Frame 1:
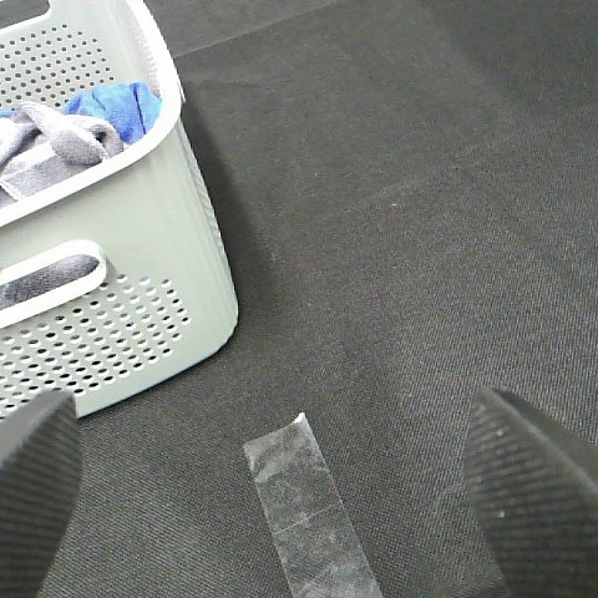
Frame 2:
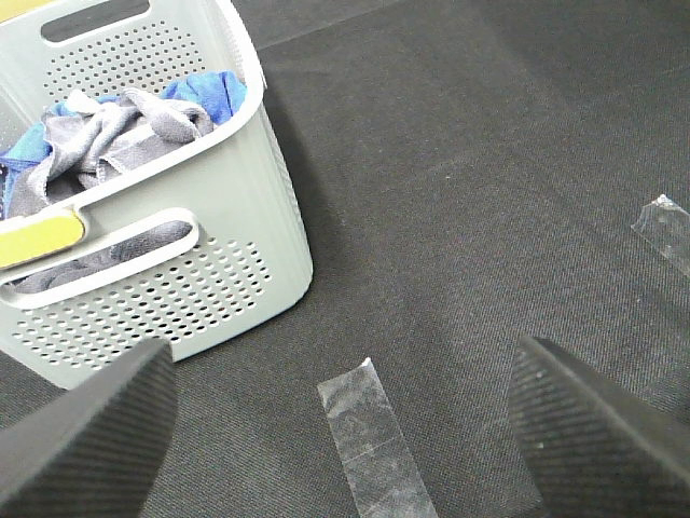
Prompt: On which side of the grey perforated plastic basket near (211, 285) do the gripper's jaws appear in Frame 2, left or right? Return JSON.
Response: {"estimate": "right"}

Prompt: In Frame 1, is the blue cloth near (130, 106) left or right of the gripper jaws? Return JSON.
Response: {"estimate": "left"}

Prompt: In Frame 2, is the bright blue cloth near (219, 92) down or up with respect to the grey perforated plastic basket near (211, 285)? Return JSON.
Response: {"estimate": "up"}

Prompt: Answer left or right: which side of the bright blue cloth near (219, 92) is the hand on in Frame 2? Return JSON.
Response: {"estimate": "right"}

